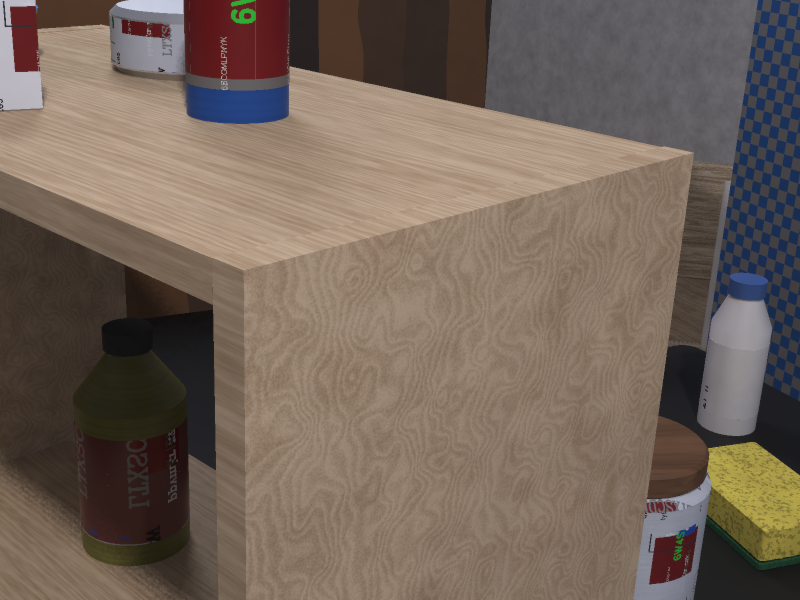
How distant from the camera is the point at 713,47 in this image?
4.082 meters

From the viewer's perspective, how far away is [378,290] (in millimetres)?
366

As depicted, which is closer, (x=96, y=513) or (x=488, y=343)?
(x=488, y=343)

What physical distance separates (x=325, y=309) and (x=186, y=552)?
1.369 ft

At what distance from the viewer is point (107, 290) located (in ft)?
2.758

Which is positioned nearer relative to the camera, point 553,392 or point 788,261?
point 553,392

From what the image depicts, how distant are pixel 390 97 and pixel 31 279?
34.1cm

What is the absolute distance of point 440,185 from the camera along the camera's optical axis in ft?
1.383

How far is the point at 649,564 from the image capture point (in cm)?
61.7

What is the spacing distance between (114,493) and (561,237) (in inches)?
14.65

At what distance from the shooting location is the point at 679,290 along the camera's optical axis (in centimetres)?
408.5

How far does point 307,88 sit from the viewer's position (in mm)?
597

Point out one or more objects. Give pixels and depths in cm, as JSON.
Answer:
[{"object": "bottle", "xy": [132, 451], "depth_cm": 67.6}]

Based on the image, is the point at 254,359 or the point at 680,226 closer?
the point at 254,359

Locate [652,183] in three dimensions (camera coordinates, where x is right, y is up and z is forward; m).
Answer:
(0.105, 0.049, 0.471)

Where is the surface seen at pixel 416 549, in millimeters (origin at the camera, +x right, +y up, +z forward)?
(6, -93, 422)

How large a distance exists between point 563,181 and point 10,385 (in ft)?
1.686

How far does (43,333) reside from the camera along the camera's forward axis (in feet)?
2.662
